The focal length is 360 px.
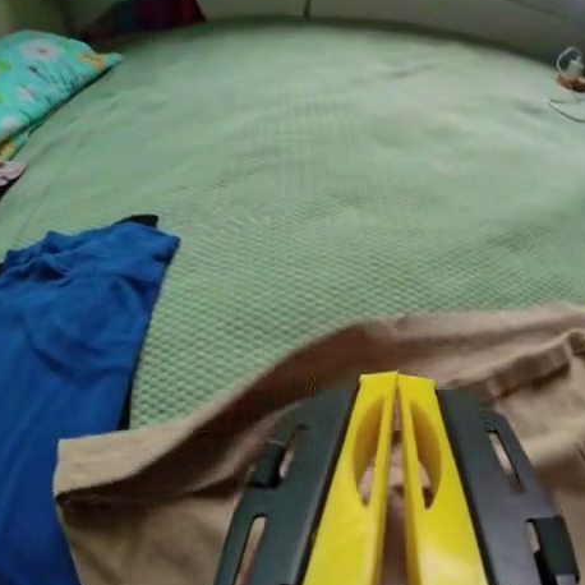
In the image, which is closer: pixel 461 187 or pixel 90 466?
pixel 90 466

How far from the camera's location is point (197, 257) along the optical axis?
0.982ft

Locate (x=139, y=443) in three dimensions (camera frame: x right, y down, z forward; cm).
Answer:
(-9.1, 7.7, 18.6)

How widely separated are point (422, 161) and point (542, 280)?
7.63 inches

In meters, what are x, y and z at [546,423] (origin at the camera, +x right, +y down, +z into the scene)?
(0.168, 0.081, 0.185)

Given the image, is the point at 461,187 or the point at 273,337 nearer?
the point at 273,337

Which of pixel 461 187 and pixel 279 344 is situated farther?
pixel 461 187

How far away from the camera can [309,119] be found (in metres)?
0.47

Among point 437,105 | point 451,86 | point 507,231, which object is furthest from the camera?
point 451,86

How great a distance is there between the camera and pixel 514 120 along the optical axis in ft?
1.75

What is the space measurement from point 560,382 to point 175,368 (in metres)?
0.28

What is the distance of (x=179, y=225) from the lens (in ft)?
1.09

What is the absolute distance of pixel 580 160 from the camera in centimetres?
43.5

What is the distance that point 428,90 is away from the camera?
589mm

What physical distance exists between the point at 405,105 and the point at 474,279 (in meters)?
0.38

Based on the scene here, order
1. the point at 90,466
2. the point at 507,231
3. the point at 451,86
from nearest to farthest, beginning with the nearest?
the point at 90,466 < the point at 507,231 < the point at 451,86

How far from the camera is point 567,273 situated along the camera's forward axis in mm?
278

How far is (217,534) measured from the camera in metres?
0.16

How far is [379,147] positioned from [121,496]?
1.354 feet

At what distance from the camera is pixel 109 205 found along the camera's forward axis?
1.265 feet

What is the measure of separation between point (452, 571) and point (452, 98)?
27.66 inches

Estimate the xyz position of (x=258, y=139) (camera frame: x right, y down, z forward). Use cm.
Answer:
(-4.8, -18.3, 43.1)

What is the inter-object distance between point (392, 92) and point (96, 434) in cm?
61.5
